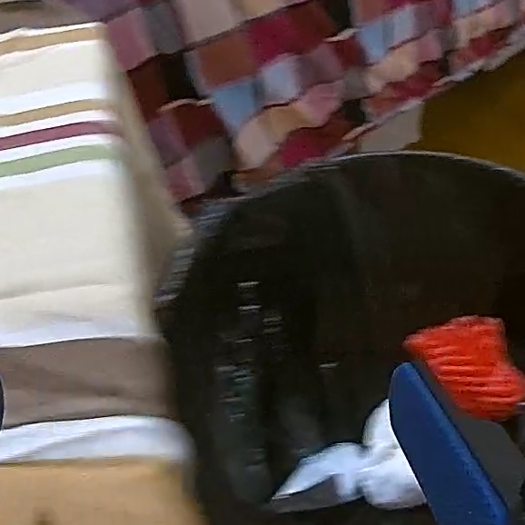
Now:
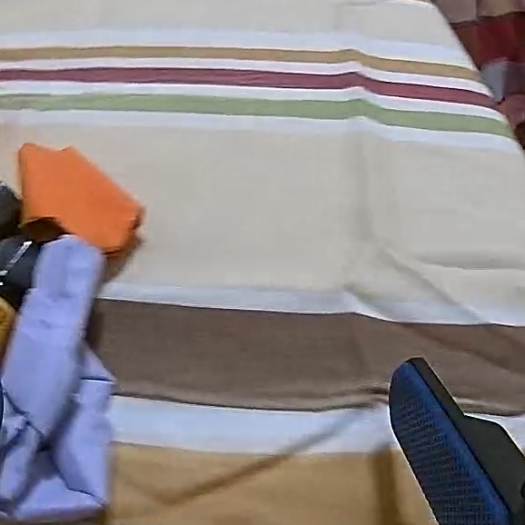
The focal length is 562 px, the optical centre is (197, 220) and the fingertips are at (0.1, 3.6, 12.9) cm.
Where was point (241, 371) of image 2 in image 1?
out of view
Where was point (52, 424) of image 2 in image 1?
out of view
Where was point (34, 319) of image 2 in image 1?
out of view
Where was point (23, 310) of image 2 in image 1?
out of view
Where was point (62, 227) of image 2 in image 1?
out of view
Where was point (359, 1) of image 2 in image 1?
[13, 61]
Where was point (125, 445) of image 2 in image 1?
out of view
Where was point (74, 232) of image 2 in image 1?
out of view
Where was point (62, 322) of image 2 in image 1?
out of view
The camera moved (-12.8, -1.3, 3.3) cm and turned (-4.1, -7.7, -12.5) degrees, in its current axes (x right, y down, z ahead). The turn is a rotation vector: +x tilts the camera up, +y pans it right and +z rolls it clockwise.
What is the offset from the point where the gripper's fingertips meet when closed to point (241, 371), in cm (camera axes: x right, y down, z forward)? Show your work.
In image 1: out of view, so can't triangulate
Estimated depth ~ 14.3 cm
Right of the camera = (x - centre x) * depth / focal length = (241 - 197) * 14.3 / 562 = 1.1 cm
Down from the camera = (y - centre y) * depth / focal length = (371 - 220) * 14.3 / 562 = 3.8 cm
From the fingertips = (right, down, depth) - fingertips = (1.1, 3.8, 14.3) - (0.1, 3.6, 12.9) = (1.0, 0.2, 1.4) cm
Would closing now pinch that exact spot? maybe
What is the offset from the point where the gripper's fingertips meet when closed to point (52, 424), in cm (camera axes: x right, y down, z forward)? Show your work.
In image 1: out of view, so can't triangulate
Estimated depth ~ 11.8 cm
Right of the camera ~ -3.3 cm
Down from the camera ~ 4.6 cm
From the fingertips = (right, down, depth) - fingertips = (-3.3, 4.6, 11.8) - (0.1, 3.6, 12.9) = (-3.4, 1.0, -1.1) cm
Would closing now pinch that exact spot? maybe
